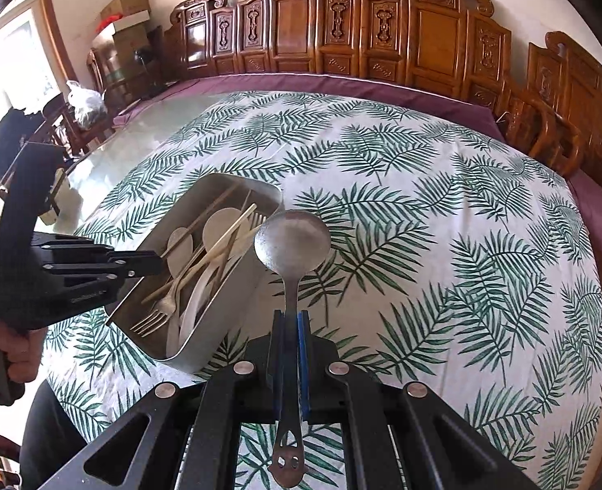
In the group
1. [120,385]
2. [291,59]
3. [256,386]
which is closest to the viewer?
[256,386]

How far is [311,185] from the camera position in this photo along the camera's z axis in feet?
1.117

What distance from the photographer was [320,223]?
147mm

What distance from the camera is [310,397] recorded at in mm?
67

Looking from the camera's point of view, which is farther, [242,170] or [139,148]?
[139,148]

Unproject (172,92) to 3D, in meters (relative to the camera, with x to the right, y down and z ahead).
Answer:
(-0.778, -0.960, 1.201)

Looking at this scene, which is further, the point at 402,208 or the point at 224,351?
the point at 402,208

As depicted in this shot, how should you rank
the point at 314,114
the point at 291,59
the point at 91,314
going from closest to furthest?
1. the point at 91,314
2. the point at 314,114
3. the point at 291,59

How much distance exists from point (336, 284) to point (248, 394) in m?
0.188

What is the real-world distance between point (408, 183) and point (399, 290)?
17.2 cm

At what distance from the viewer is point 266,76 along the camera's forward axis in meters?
1.058

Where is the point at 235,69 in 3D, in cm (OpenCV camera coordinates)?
(-37.9, -106.0, 120.5)

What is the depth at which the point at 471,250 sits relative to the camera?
257mm

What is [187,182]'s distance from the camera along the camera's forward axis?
377 mm

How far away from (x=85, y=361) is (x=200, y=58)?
1767 mm

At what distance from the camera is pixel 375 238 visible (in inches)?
10.94

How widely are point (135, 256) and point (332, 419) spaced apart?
0.196 meters

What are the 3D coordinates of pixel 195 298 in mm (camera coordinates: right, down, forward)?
(-101, 51, 221)

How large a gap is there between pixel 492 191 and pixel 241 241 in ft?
1.289

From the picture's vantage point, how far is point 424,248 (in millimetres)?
263

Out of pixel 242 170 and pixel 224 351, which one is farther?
pixel 242 170

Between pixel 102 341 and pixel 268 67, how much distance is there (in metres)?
1.429

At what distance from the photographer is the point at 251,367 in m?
0.076
